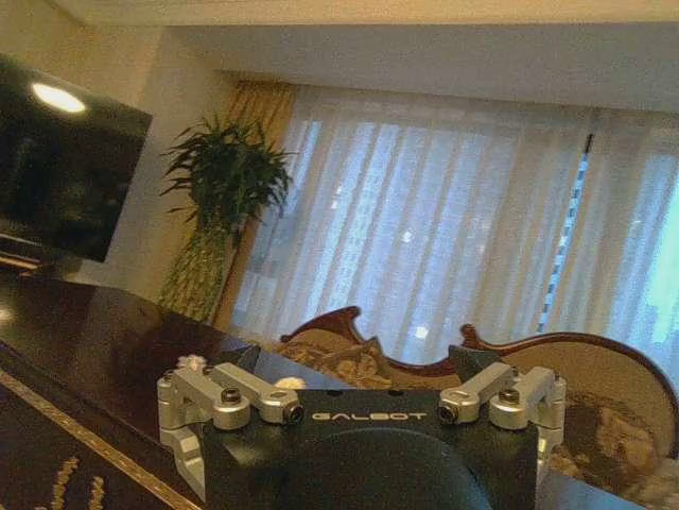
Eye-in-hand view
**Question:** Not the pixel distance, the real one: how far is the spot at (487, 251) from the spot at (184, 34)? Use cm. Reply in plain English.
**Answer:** Taking depth into account, the spot at (487, 251) and the spot at (184, 34) are 240.7 centimetres apart.

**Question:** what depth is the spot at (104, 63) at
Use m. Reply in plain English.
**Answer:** The spot at (104, 63) appears at a camera distance of 2.851 metres.

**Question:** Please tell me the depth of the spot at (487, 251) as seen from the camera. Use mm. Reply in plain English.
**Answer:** From the viewpoint of this photo, the spot at (487, 251) is 2484 millimetres away.

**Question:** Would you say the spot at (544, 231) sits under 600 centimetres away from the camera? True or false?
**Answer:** true

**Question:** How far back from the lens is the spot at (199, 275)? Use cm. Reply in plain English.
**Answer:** In camera coordinates, the spot at (199, 275) has a depth of 231.4 centimetres.

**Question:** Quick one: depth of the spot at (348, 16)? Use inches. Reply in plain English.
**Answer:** The range from the camera to the spot at (348, 16) is 83.1 inches.

